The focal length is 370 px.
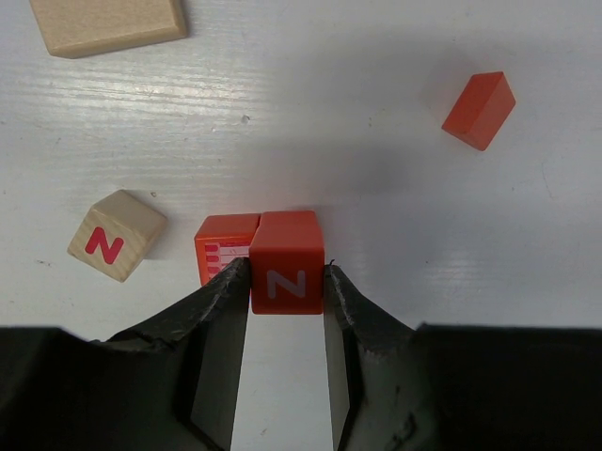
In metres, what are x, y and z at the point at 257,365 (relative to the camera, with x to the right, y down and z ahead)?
(-0.028, 0.088, 0.237)

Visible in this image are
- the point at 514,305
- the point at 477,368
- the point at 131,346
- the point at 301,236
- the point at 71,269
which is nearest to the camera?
the point at 477,368

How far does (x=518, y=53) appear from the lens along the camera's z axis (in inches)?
7.10

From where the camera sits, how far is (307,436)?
0.26 metres

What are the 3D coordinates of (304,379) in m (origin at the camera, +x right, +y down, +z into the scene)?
(0.002, 0.099, 0.243)

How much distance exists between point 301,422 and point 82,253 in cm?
18.0

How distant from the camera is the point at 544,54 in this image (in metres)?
0.18

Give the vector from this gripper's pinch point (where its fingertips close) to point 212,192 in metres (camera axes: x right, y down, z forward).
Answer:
(-0.041, -0.036, 0.048)

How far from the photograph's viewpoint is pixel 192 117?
0.604 feet

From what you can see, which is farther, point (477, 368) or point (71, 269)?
point (71, 269)

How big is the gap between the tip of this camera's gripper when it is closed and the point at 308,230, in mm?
23

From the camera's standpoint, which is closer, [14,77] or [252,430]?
[14,77]

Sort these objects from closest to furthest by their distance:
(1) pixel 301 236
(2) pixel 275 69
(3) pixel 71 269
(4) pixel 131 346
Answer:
(4) pixel 131 346 → (1) pixel 301 236 → (2) pixel 275 69 → (3) pixel 71 269

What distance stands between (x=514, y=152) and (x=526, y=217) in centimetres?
4.0

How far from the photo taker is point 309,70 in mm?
179

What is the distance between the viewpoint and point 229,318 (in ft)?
0.35

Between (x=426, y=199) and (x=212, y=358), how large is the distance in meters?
0.15

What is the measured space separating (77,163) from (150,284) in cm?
7.6

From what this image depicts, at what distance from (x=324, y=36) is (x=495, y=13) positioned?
0.08 metres

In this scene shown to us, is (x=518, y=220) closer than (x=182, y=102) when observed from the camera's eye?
No

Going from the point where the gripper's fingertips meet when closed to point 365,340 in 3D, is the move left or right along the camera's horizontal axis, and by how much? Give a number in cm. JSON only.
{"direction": "right", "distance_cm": 1.8}

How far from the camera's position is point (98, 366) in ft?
0.15

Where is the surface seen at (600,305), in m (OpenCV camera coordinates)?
(0.191, 0.049, 0.233)

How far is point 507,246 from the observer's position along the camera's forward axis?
0.709 ft

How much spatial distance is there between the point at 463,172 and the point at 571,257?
0.301 feet

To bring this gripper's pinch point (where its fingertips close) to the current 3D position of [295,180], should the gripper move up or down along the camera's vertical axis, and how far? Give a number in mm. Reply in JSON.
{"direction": "up", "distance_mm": 42}

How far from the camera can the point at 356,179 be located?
199 millimetres
